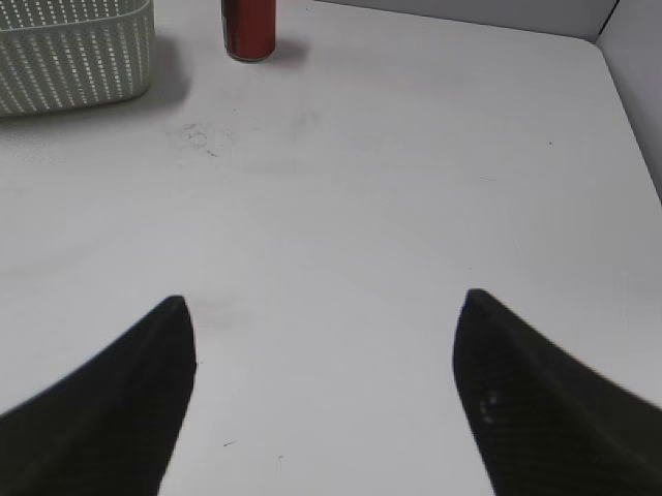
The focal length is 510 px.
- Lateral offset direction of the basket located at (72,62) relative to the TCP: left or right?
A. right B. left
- B.
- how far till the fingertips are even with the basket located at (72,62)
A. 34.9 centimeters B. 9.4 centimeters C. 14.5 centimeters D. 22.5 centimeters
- A.
